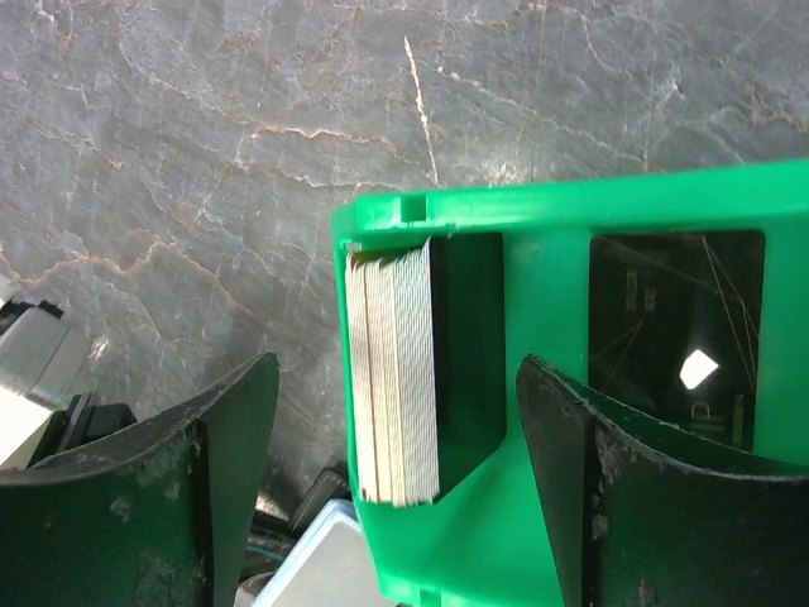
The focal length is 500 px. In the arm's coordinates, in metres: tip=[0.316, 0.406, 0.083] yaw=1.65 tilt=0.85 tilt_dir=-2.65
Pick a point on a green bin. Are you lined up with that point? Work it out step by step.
Green bin: pixel (544, 209)
Where the gripper would land, going straight down: (408, 356)
Error right in the picture ≈ 0.044 m
Error up in the picture ≈ 0.043 m
Picture right, in the arm's axes = (cos(yaw), sin(yaw)) = (cos(1.65), sin(1.65)) = (-0.079, 0.997)
Picture up, in the arm's axes = (-sin(yaw), cos(yaw)) = (-0.997, -0.079)
Move = error right × picture right + error up × picture up = 0.044 × (-0.079, 0.997) + 0.043 × (-0.997, -0.079) = (-0.046, 0.040) m
Target = tip + move = (0.316, 0.406) + (-0.046, 0.040) = (0.270, 0.446) m
Distance to move = √((-0.046)² + 0.040²) = 0.061 m
Lined up (within 0.02 m)? 0.061 ≥ 0.02, so no
